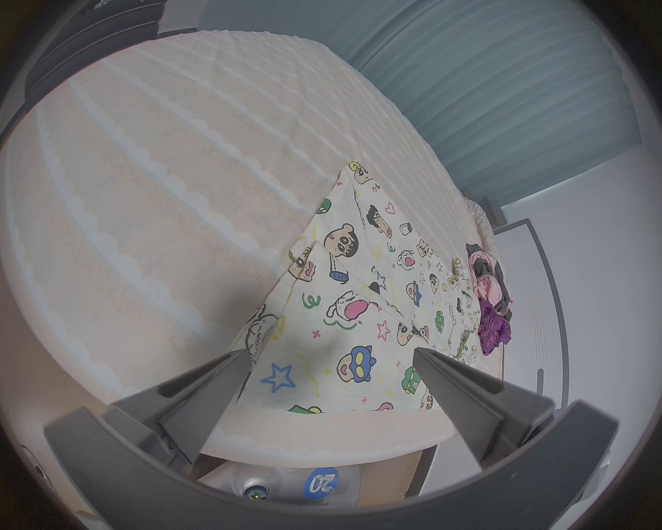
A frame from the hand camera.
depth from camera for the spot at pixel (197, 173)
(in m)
About 0.136 m
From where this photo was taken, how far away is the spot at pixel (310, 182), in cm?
About 21.8 cm
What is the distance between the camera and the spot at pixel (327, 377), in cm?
About 14.3 cm
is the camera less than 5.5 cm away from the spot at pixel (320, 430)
No
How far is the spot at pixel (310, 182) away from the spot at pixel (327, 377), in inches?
About 8.7 in
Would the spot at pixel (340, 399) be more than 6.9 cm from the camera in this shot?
Yes
